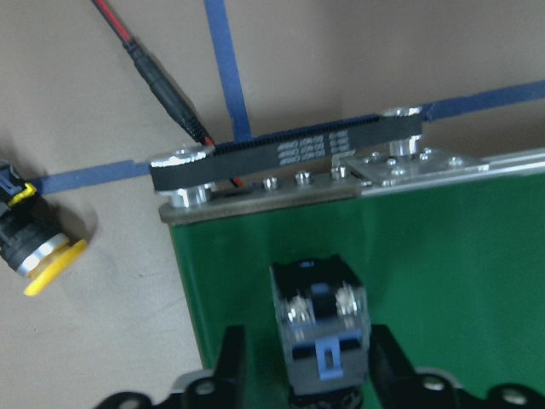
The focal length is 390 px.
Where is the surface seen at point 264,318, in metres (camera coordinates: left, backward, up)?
(0.004, -0.171, -0.049)

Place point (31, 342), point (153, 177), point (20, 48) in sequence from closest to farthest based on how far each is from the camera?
point (153, 177) < point (20, 48) < point (31, 342)

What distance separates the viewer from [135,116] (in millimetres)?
213

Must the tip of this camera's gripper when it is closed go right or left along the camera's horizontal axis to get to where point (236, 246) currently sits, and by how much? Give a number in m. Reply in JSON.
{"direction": "left", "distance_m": 0.028}

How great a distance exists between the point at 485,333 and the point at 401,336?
40 millimetres

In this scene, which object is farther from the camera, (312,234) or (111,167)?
(111,167)

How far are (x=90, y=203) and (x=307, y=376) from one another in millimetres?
156

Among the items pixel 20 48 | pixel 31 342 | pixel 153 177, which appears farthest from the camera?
pixel 31 342

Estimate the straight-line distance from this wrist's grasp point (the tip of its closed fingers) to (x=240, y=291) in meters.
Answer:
0.035

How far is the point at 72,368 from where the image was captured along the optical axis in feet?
0.835

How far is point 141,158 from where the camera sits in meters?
0.219

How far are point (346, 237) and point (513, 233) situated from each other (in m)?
0.073

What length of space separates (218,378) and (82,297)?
0.160m

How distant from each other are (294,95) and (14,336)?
0.741ft

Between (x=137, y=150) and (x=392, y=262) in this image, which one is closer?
(x=392, y=262)

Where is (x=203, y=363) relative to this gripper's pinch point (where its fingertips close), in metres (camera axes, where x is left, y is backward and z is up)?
(0.045, -0.018, -0.014)

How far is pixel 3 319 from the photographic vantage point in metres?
0.242

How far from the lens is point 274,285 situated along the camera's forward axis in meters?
0.154

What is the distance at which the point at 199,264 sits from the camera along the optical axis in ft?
0.529

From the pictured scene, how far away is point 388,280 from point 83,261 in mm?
175

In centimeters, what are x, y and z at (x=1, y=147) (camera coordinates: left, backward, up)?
(14.8, -21.3, 3.2)

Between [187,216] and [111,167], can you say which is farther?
[111,167]

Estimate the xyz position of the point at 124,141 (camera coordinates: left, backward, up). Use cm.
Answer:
(8.2, -21.6, 3.5)

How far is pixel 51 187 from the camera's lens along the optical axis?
221mm

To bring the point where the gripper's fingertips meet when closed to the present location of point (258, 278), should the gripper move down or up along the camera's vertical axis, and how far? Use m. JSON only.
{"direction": "up", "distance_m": 0.027}

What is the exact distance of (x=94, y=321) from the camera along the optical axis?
0.808 feet

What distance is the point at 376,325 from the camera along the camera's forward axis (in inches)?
5.99
